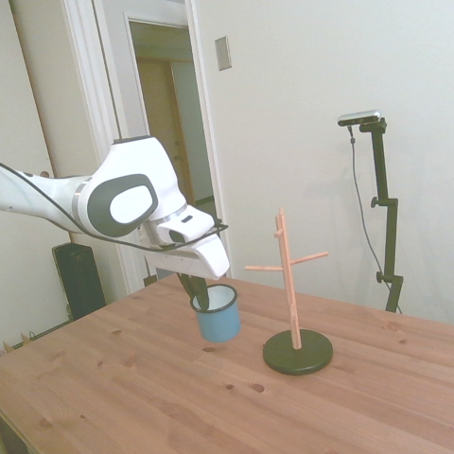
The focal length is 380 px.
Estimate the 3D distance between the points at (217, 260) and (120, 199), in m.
0.185
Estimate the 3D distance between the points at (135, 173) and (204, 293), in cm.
27.5
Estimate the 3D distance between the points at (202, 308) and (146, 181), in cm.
28.7
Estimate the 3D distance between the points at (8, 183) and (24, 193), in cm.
2.6
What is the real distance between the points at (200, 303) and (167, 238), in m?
0.164
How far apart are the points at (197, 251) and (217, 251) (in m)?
0.034
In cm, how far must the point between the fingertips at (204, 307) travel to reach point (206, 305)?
1.4
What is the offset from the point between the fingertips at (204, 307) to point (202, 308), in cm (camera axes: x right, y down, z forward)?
-0.2, -0.2, -1.7
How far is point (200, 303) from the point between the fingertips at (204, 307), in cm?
2.9
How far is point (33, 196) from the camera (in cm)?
56.6
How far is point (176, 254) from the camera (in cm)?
67.2
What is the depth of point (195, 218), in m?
0.627
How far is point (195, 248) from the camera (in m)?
0.609
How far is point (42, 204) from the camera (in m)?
0.578
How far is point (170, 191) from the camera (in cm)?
61.5
